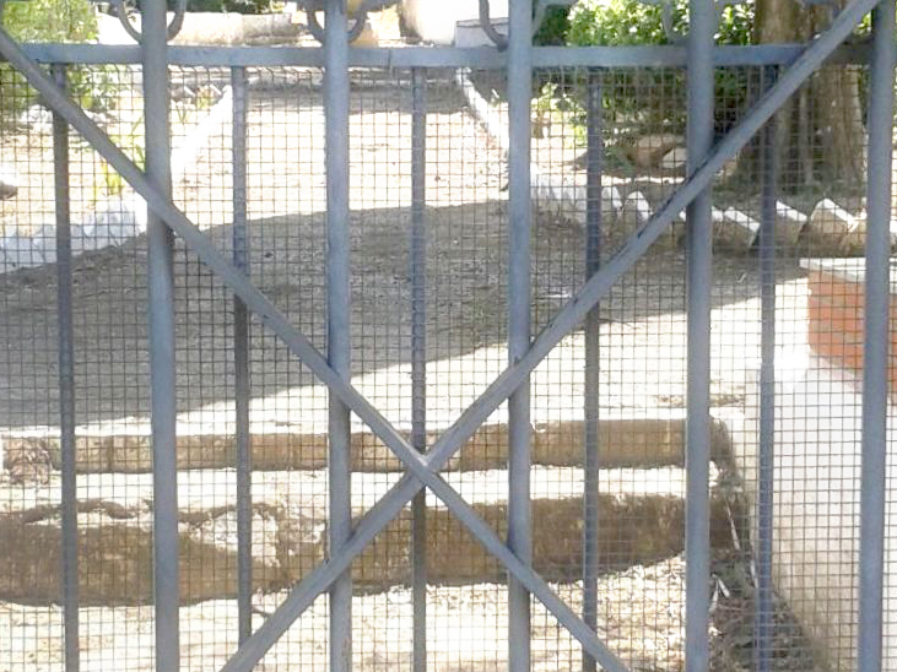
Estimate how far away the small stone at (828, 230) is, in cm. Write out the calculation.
Edges: (801, 231), (863, 231)
True size ≈ 18.0 cm
Size in pixels = 863 - 801 = 62 px
Focal length ≈ 1780 px
Depth = focal length * true size / size in pixels = 1780 * 18.0 / 62 = 516.8 cm
